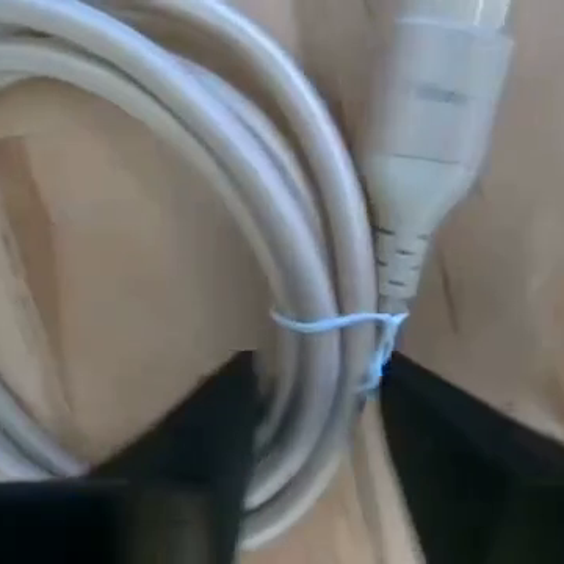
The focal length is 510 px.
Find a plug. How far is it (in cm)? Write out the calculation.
Location: (451, 46)
Edge pixels: (368, 134), (480, 164)
Span in pixels = √((480 − 368)² + (164 − 134)²) = 116 px
Actual span ≈ 1.8 cm
Depth = focal length × actual span / span in pixels = 510 × 1.8 / 116 = 7.9 cm
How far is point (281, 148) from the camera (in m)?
0.084
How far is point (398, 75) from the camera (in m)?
0.077
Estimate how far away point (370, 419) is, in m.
0.111
